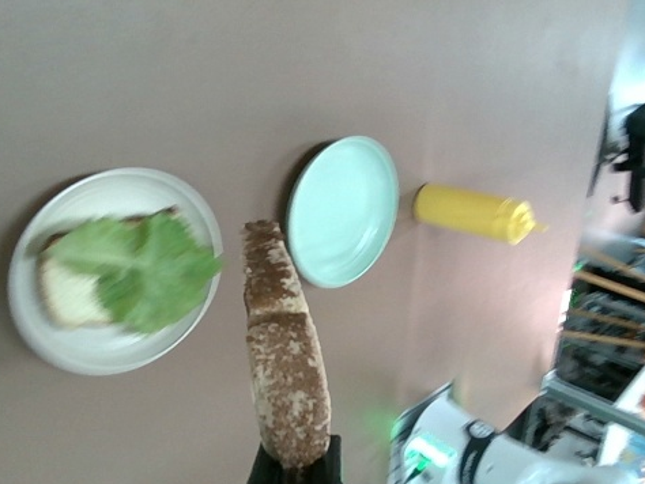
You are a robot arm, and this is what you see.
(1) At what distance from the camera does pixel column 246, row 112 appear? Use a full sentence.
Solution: As far as I can tell, pixel column 246, row 112 is 58.8 centimeters from the camera.
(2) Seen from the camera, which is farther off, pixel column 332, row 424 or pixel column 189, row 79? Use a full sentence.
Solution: Between pixel column 332, row 424 and pixel column 189, row 79, the one lying at greater depth is pixel column 332, row 424.
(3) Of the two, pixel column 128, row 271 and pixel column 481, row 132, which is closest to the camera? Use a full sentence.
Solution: In the depth comparison of pixel column 128, row 271 and pixel column 481, row 132, the closer one is pixel column 128, row 271.
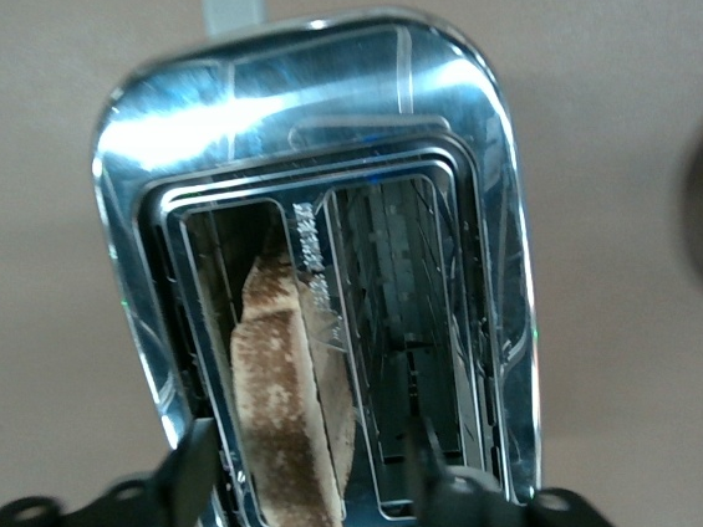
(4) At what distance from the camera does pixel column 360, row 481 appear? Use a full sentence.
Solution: As far as I can tell, pixel column 360, row 481 is 20.0 centimeters from the camera.
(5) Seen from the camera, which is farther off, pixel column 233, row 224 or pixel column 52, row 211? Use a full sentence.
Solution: Between pixel column 233, row 224 and pixel column 52, row 211, the one lying at greater depth is pixel column 52, row 211.
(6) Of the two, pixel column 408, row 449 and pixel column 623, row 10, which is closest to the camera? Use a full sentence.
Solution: In the depth comparison of pixel column 408, row 449 and pixel column 623, row 10, the closer one is pixel column 408, row 449.
